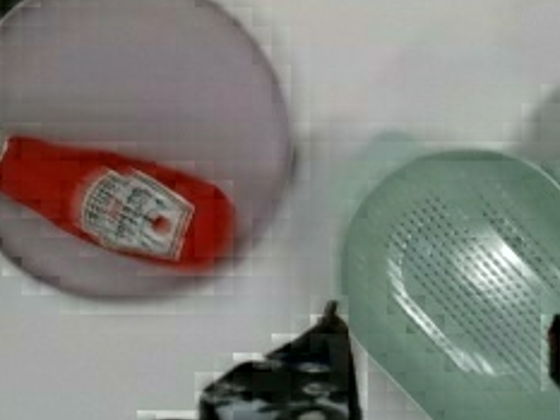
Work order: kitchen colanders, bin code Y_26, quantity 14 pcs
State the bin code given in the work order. The bin code is Y_26.
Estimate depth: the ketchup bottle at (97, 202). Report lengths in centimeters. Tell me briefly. Looking through the camera, the ketchup bottle at (97, 202) is about 50.8 cm away.
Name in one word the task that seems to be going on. Sorting
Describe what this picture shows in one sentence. A red bottle with a white label lies on a round, pale purplish-grey plate beside a green strainer on a white surface, with part of a black gripper at the bottom edge.
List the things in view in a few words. Red bottle, round plate, green strainer, black gripper
